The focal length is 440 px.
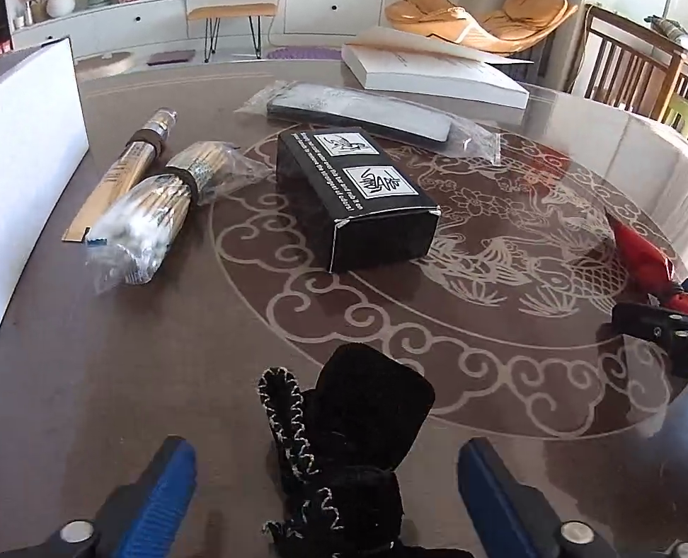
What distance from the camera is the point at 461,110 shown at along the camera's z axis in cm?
42.9

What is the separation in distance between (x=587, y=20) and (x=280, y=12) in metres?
1.802

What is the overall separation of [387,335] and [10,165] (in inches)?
8.66

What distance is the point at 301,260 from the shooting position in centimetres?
22.4

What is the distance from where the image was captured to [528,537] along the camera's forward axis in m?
0.066

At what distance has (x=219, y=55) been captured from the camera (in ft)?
7.446

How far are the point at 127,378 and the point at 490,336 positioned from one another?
164mm

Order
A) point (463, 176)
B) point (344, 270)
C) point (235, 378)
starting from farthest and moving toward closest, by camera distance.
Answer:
point (463, 176)
point (344, 270)
point (235, 378)

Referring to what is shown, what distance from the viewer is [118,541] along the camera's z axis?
0.203 ft

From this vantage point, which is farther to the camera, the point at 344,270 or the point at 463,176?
the point at 463,176

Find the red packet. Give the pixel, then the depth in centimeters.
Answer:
[645, 258], 23.6 centimeters

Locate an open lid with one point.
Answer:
[420, 44]

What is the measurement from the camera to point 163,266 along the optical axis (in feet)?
0.691

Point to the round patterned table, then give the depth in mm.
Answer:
[476, 350], 191 mm

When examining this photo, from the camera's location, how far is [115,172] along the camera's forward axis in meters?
0.250

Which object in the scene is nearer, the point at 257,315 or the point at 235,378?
the point at 235,378

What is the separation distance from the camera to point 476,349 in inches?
7.57

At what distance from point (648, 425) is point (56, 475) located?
0.264 metres

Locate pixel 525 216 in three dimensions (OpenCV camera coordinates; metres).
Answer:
(0.127, -0.046, 0.285)

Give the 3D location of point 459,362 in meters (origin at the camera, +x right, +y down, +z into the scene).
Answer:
(0.051, 0.036, 0.186)
